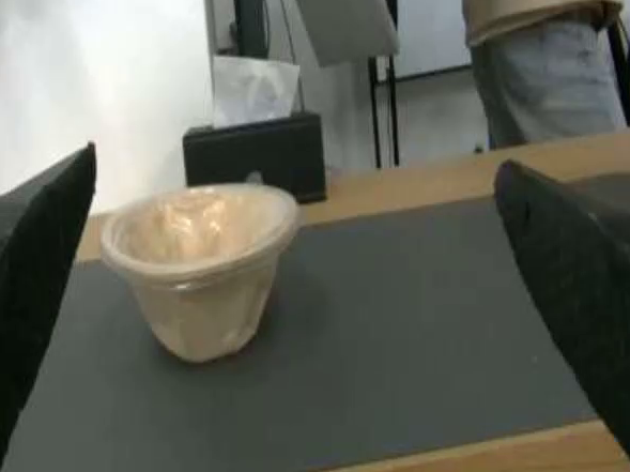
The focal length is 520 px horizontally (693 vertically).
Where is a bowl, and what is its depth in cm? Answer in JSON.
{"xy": [201, 268], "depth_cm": 31.2}
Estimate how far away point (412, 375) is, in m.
0.322
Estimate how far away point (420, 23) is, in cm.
280.9
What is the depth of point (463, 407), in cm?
28.9
